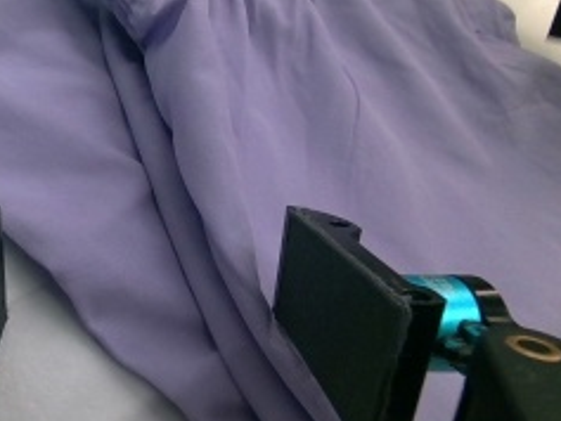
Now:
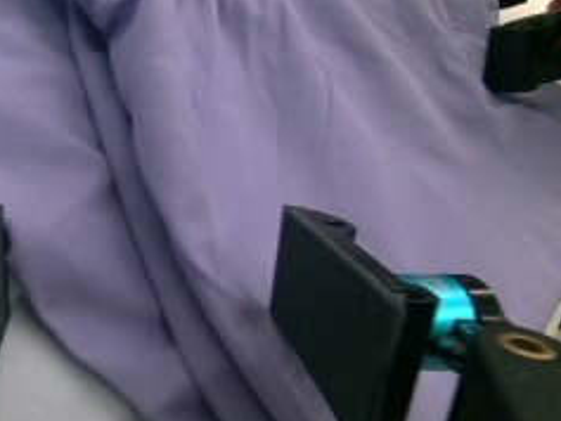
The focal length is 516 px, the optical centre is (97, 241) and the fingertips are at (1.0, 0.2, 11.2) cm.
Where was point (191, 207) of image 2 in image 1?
[234, 218]
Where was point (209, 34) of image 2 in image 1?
[240, 45]
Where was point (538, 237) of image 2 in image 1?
[560, 242]
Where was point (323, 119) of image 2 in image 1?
[350, 128]
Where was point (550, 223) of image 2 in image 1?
out of view
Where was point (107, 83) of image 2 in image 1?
[144, 94]
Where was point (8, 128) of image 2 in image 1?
[49, 138]
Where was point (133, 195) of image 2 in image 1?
[173, 205]
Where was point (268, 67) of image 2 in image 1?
[296, 77]
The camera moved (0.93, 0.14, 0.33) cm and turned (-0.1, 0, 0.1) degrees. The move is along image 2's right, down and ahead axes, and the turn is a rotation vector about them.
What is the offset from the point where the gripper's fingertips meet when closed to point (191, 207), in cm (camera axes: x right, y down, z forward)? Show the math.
Match in image 1: (234, 218)
Lens distortion: small
Without the rotation = (234, 218) rotated by (0.1, 0, -0.1) degrees = (234, 217)
Disparity in x = 234 - 191 = 43 px
Pixels from centre = 234 - 97 = 137 px
Depth = (focal length · move right - pixels from centre · move ahead) / disparity = (516 · 0.93 - 137 · 0.33) / 43 = (479.88 - 45.21) / 43 = 434.67 / 43 = 10.1 cm
Right of the camera = (x - centre x) · depth / focal length = (191 - 97) · 10.1 / 516 = 1.8 cm
Down from the camera = (y - centre y) · depth / focal length = (207 - 241) · 10.1 / 516 = -0.7 cm
From the fingertips = (right, down, depth) - fingertips = (1.8, -0.7, 10.1) - (1.0, 0.2, 11.2) = (0.8, -0.9, -1.1) cm
Is that point where the fingertips would close? maybe
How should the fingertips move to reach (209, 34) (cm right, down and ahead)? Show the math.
Match in image 1: (240, 45)
Lens distortion: small
Without the rotation = (240, 45) rotated by (0.1, 0, -0.1) degrees = (240, 44)
Disparity in x = 240 - 209 = 31 px
Pixels from centre = 240 - 97 = 143 px
Depth = (focal length · move right - pixels from centre · move ahead) / disparity = (516 · 0.93 - 143 · 0.33) / 31 = (479.88 - 47.19) / 31 = 432.69 / 31 = 14.0 cm
Right of the camera = (x - centre x) · depth / focal length = (209 - 97) · 14.0 / 516 = 3.0 cm
Down from the camera = (y - centre y) · depth / focal length = (34 - 241) · 14.0 / 516 = -5.6 cm
From the fingertips = (right, down, depth) - fingertips = (3.0, -5.6, 14.0) - (1.0, 0.2, 11.2) = (2.0, -5.8, 2.8) cm
Is that point where the fingertips would close? no
